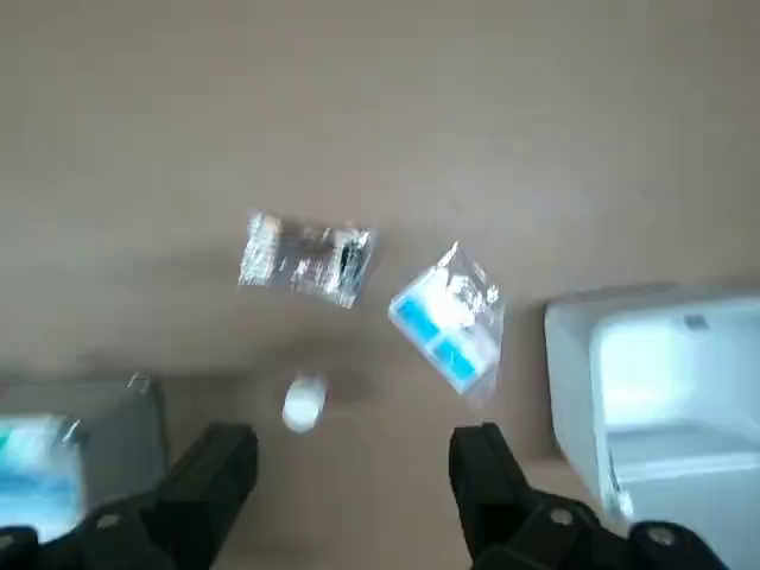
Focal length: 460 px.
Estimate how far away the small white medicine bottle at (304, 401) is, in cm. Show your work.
Actual size ≈ 3.2 cm
Endpoints: (285, 396), (323, 407)
Apparent size = sqrt((323 - 285)^2 + (407 - 396)^2) = 40 px
Depth = focal length * actual size / apparent size = 460 * 3.2 / 40 = 36.8 cm
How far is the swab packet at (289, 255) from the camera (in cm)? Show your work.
Actual size ≈ 11.5 cm
Endpoints: (243, 247), (365, 269)
Apparent size = sqrt((365 - 243)^2 + (269 - 247)^2) = 124 px
Depth = focal length * actual size / apparent size = 460 * 11.5 / 124 = 42.7 cm
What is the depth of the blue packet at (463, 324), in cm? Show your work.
Actual size ≈ 11.1 cm
Endpoints: (419, 276), (498, 361)
Apparent size = sqrt((498 - 419)^2 + (361 - 276)^2) = 116 px
Depth = focal length * actual size / apparent size = 460 * 11.1 / 116 = 44.0 cm
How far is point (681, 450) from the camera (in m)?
0.364
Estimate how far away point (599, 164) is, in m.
0.411
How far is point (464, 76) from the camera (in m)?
0.404
